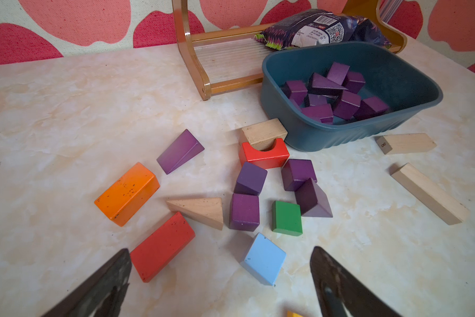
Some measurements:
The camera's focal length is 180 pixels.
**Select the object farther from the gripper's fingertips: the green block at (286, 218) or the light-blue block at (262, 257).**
The green block

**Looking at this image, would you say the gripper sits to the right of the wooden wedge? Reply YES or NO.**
YES

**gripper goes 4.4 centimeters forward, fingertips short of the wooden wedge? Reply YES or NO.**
YES

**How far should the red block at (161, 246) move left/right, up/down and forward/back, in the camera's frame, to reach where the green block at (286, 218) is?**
13.3 centimeters to the right / 1.9 centimeters up / 2.2 centimeters forward

